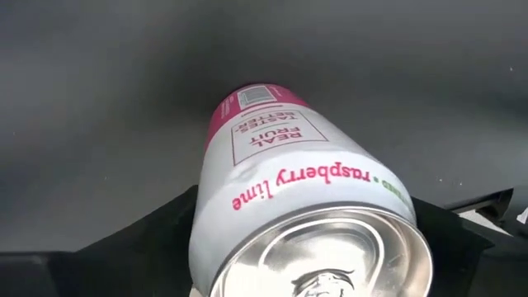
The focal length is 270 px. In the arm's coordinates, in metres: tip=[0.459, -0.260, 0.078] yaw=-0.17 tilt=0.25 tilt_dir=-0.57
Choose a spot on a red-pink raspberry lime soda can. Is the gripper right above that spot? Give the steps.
Red-pink raspberry lime soda can: pixel (305, 230)
Where the gripper would land: (291, 197)
Error right in the picture ≈ -0.010 m, after correcting for the viewing angle (in raw pixels, the point is right of the landing spot)
Error up in the picture ≈ 0.021 m, after correcting for the viewing angle (in raw pixels, the point is below the landing spot)
Picture right, in the arm's axes = (cos(yaw), sin(yaw)) = (cos(-0.17), sin(-0.17)) = (0.986, -0.169)
Picture up, in the arm's axes = (-sin(yaw), cos(yaw)) = (0.169, 0.986)
Move = error right · picture right + error up · picture up = -0.010 · (0.986, -0.169) + 0.021 · (0.169, 0.986) = (-0.006, 0.022) m
Target = tip + move = (0.459, -0.260) + (-0.006, 0.022) = (0.453, -0.238) m
Distance to move = √((-0.006)² + 0.022²) = 0.023 m
Lined up (within 0.02 m)? 0.023 ≥ 0.02, so no
